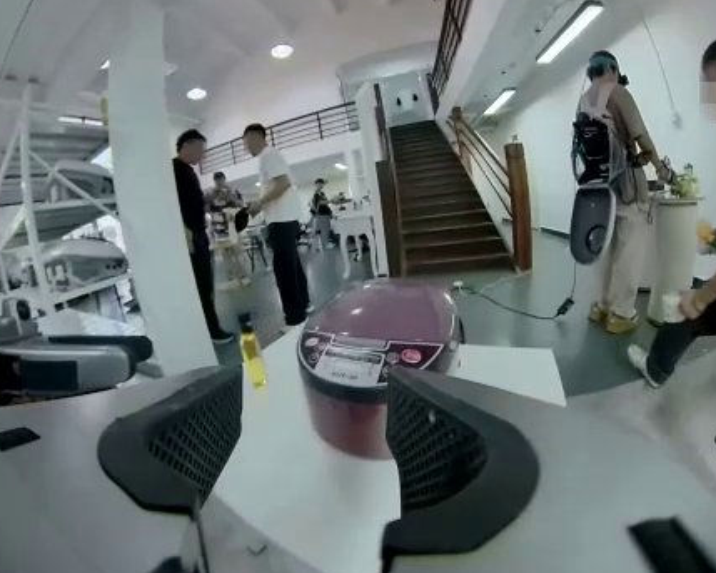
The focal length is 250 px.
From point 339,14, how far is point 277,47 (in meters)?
2.25

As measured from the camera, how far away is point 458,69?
2.73m

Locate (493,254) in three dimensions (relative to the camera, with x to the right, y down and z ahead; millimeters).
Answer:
(1536, -320, 2758)

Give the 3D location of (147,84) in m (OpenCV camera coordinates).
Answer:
(-1.050, -1.025, 0.747)

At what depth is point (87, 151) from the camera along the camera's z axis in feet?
2.93

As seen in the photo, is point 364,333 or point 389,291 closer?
point 364,333

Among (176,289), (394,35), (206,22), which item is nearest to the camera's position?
(176,289)

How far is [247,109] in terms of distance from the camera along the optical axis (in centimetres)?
578.7

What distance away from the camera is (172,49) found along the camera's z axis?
11.243 ft

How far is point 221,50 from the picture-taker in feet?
14.19

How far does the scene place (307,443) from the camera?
44.5 cm

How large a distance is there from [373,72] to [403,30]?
59.26 inches

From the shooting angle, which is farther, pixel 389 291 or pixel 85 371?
pixel 389 291

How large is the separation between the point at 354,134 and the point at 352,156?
586 mm

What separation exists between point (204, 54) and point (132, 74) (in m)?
6.82

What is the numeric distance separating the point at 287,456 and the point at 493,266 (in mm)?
2841

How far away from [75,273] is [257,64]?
7889mm

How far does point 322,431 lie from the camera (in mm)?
369

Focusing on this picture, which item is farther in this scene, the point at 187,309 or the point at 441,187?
the point at 441,187

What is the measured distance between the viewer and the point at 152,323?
1051 mm

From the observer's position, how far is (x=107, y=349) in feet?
0.36

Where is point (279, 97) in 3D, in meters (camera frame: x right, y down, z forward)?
(-2.060, -5.345, 5.660)

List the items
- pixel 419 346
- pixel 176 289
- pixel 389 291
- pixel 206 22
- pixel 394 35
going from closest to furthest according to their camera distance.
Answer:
1. pixel 419 346
2. pixel 389 291
3. pixel 176 289
4. pixel 206 22
5. pixel 394 35
